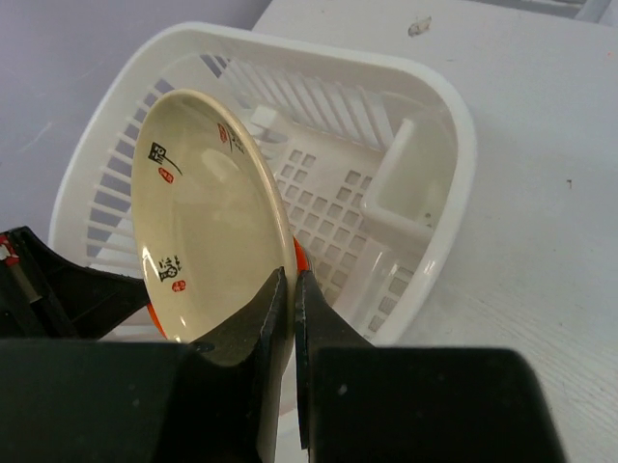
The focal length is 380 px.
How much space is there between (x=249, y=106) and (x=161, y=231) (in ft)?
0.95

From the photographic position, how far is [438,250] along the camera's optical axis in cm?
22.4

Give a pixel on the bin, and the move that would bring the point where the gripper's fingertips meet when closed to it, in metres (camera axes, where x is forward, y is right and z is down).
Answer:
(454,125), offset (0.099, 0.102, -0.090)

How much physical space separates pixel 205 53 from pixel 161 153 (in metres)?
0.24

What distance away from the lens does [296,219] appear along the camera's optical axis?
0.45 metres

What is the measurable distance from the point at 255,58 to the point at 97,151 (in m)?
0.23

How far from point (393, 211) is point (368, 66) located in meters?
0.12

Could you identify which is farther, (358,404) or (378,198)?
(378,198)

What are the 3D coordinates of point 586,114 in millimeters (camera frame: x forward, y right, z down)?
(363, 269, -120)

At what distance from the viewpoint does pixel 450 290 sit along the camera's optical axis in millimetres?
366

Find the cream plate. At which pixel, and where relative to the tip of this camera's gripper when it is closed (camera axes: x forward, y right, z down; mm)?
[208, 212], offset (55, -48, -30)

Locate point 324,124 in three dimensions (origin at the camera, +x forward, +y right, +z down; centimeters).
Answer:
(42.5, 1.8, -12.6)

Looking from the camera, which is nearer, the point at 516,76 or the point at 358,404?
the point at 358,404

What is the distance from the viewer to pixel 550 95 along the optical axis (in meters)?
0.38

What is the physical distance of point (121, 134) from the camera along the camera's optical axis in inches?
17.83

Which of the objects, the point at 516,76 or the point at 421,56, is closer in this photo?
the point at 516,76

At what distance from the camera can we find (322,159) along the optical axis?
46.0 cm

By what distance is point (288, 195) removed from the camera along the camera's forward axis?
469mm

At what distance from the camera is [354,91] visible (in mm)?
319
